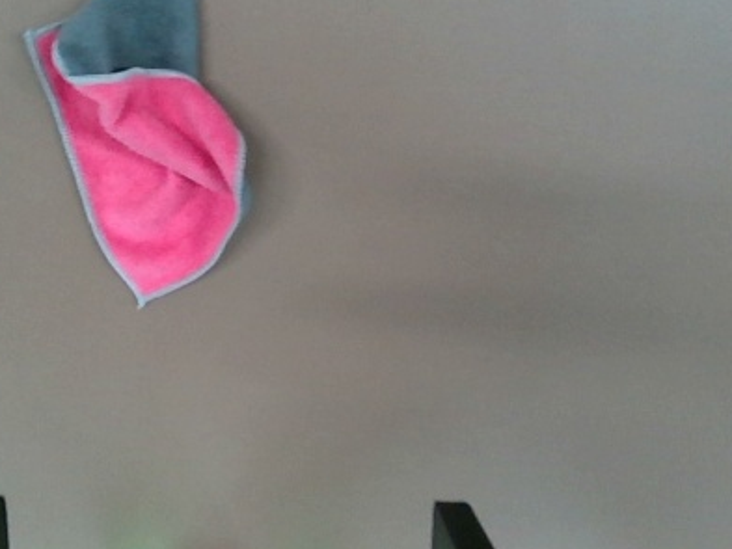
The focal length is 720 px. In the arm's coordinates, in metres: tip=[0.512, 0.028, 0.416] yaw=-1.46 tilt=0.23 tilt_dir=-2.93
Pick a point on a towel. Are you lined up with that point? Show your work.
Towel: pixel (155, 149)
Spot straight below the gripper: (240, 161)
Offset right in the picture ≈ -0.061 m
Offset up in the picture ≈ 0.010 m
Picture right, in the arm's axes = (cos(yaw), sin(yaw)) = (cos(-1.46), sin(-1.46)) = (0.111, -0.994)
Picture up, in the arm's axes = (-sin(yaw), cos(yaw)) = (0.994, 0.111)
Move = offset right · picture right + offset up · picture up = -0.061 · (0.111, -0.994) + 0.010 · (0.994, 0.111) = (0.003, 0.062) m
Goal = tip + move = (0.512, 0.028) + (0.003, 0.062) = (0.515, 0.090) m
Distance to move = √(0.003² + 0.062²) = 0.062 m
Lined up (within 0.02 m)? 0.062 ≥ 0.02, so no
